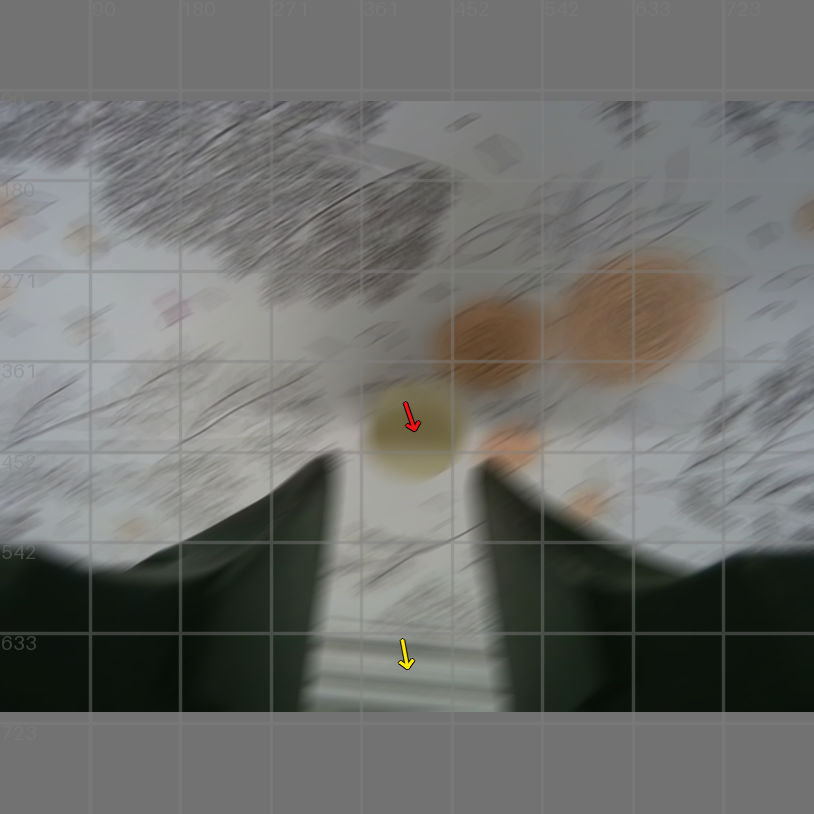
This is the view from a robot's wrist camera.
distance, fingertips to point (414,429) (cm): 1.2
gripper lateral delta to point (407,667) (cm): 0.1 right
